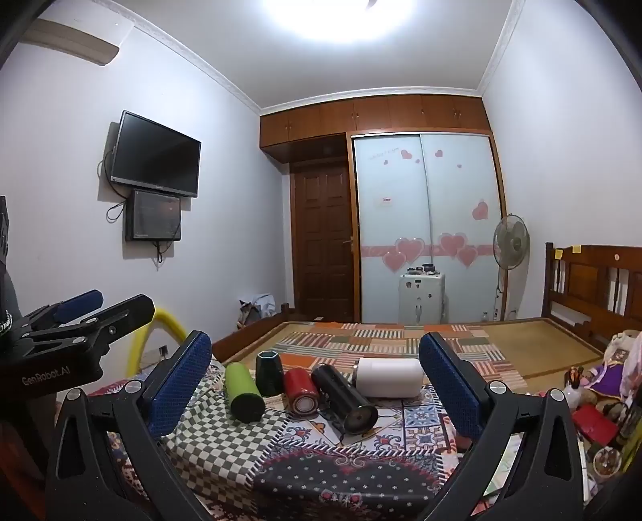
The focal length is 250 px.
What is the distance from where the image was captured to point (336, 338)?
4.413ft

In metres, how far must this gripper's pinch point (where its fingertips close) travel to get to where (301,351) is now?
1.108

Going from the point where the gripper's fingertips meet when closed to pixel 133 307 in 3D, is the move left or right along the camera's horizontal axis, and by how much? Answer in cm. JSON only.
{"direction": "left", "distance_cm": 10.8}

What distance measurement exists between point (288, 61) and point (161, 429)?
241.0 centimetres

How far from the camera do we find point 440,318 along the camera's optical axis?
178.1cm

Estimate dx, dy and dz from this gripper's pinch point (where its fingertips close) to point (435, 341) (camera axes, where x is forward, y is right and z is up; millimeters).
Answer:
(-30, 54, 2)

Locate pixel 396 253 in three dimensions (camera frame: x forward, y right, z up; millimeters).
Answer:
(2247, 775, 117)

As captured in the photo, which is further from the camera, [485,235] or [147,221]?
[485,235]

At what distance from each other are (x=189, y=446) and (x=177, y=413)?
0.341m

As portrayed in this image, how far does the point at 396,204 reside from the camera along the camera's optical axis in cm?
221.3

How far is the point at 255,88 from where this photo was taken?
200.2 cm

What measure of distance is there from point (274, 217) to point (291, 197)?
40.2cm

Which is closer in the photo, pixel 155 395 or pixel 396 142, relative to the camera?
pixel 155 395

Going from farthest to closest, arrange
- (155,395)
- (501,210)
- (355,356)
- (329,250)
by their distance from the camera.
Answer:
(329,250) > (501,210) > (355,356) > (155,395)

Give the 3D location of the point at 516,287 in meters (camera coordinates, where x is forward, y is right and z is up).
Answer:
(1.643, 1.779, -0.191)

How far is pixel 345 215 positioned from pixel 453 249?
135.2 cm

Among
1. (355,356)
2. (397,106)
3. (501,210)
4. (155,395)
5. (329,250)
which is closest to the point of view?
(155,395)

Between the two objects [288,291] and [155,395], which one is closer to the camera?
[155,395]

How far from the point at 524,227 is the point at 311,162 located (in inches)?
100.70

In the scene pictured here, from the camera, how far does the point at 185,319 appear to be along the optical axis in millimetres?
1543

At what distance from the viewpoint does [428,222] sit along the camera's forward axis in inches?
83.60

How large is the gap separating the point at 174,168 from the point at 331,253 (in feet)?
6.854

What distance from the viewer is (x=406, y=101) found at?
2023 mm

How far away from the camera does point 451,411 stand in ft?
0.238

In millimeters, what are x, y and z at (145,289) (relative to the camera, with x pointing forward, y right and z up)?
(1230, -1003, -146)

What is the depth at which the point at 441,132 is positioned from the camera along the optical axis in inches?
77.22

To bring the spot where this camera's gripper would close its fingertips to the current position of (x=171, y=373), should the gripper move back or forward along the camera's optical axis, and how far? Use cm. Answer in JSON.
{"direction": "back", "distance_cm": 4.9}
